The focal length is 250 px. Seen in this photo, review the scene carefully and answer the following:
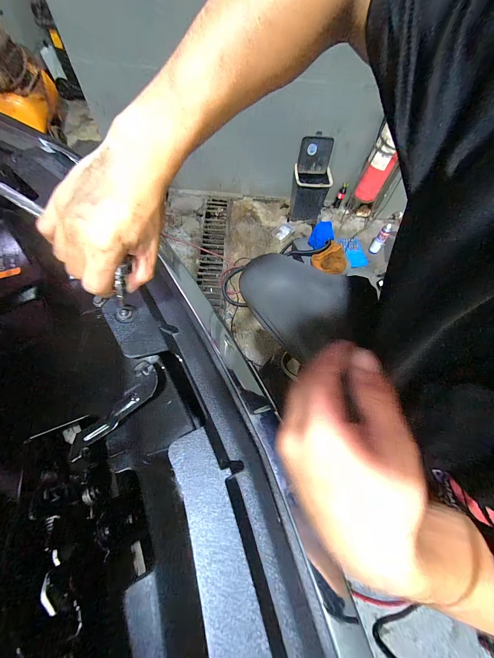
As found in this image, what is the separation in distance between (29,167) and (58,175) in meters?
0.036

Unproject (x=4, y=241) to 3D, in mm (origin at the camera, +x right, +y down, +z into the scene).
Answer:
(-340, -123, 357)

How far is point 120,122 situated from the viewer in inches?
8.16

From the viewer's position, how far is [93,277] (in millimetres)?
223

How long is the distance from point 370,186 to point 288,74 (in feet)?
5.598

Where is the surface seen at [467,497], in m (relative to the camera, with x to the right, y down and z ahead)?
(0.183, 0.140, 0.211)

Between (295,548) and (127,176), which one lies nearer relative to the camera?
(127,176)

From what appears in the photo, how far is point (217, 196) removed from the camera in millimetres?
1874

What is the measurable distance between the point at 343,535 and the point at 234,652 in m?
0.117

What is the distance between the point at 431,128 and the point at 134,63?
166.2 centimetres

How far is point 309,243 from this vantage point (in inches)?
56.57

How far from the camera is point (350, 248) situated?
1.699 metres

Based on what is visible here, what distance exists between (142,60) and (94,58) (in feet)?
0.693

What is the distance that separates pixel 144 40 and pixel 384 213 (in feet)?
5.324

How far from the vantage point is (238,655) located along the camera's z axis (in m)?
0.181

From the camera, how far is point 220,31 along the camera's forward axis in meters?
0.193

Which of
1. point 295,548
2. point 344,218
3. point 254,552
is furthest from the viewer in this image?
point 344,218

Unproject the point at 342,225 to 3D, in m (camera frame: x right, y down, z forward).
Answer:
(0.689, -0.746, 1.837)

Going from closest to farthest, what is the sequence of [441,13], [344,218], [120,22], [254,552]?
1. [441,13]
2. [254,552]
3. [120,22]
4. [344,218]

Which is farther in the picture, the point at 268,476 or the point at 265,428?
the point at 265,428

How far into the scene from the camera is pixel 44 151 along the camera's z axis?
411mm

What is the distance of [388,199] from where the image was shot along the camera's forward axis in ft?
5.503

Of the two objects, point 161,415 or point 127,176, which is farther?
point 161,415
